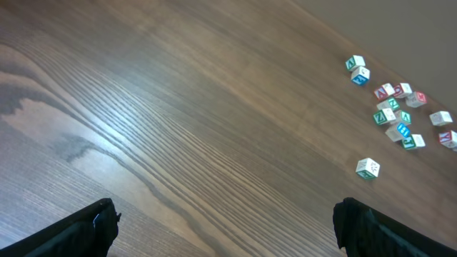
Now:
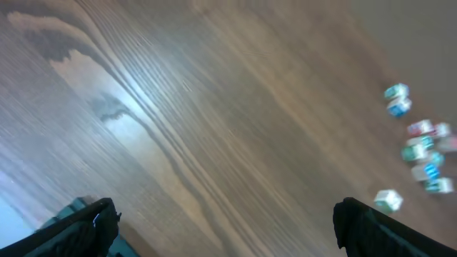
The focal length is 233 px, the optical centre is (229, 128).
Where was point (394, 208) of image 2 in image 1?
[375, 175]
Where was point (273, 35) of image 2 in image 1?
[223, 36]
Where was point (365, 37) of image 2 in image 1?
[315, 16]
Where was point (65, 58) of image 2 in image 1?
[17, 110]
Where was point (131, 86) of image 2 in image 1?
[91, 120]
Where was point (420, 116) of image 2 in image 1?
[381, 80]
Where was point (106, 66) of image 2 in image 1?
[62, 107]
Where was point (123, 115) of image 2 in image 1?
[89, 151]
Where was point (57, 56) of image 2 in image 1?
[8, 109]
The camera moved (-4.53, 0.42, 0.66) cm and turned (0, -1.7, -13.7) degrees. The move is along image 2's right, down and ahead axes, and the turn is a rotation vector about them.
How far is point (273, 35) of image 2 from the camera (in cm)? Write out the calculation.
In image 1: (223, 36)
Lens distortion: small
With the camera's turn undone = (223, 36) rotated by (0, 1.7, 13.7) degrees = (252, 38)
Parallax in x = 252 - 273 = -21 px
Pixels from centre = 252 - 229 = 23 px
Depth = (focal length * move right - pixels from centre * move ahead) / parallax = (233 * (-4.53) - 23 * 0.66) / (-21) = (-1055.49 - 15.18) / (-21) = -1070.67 / (-21) = 51.0 cm
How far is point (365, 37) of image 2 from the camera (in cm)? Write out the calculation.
In image 1: (315, 16)
Lens distortion: small
With the camera's turn undone = (315, 16) rotated by (0, 1.7, 13.7) degrees = (347, 39)
Parallax in x = 347 - 365 = -18 px
Pixels from centre = 347 - 229 = 118 px
Depth = (focal length * move right - pixels from centre * move ahead) / parallax = (233 * (-4.53) - 118 * 0.66) / (-18) = (-1055.49 - 77.88) / (-18) = -1133.37 / (-18) = 63.0 cm
